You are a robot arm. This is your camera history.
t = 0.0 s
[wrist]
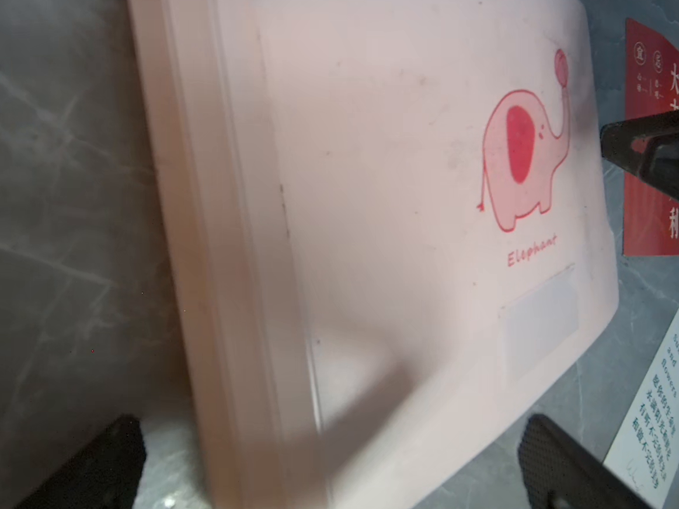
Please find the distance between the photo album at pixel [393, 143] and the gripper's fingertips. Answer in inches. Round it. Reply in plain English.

The photo album at pixel [393, 143] lies roughly 3in from the fingertips.

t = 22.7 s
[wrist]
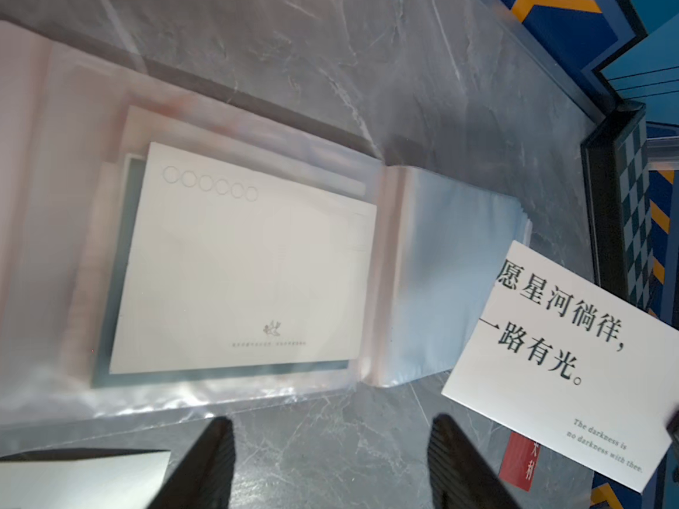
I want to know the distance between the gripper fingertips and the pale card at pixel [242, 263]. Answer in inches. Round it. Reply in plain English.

The separation between the fingertips and the pale card at pixel [242, 263] measures 5in.

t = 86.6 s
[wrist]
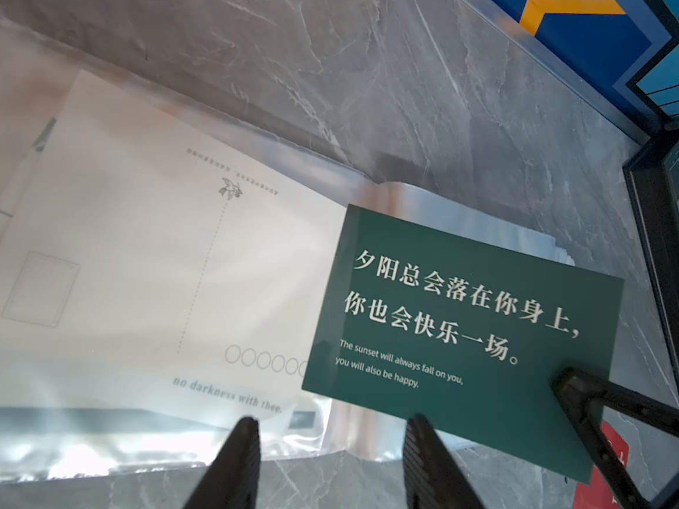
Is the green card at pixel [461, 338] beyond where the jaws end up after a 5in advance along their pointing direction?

No.

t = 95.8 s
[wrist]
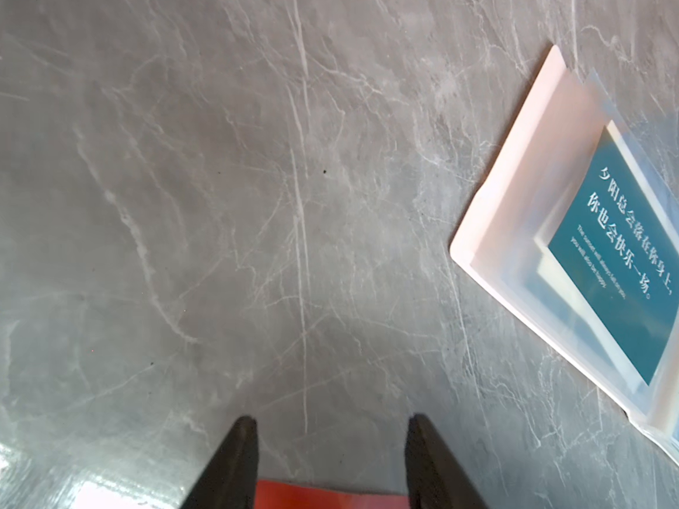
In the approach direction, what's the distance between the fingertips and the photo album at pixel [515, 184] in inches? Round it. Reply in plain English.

The photo album at pixel [515, 184] lies ahead of the gripper tips, along the gripper axis, by 6in.

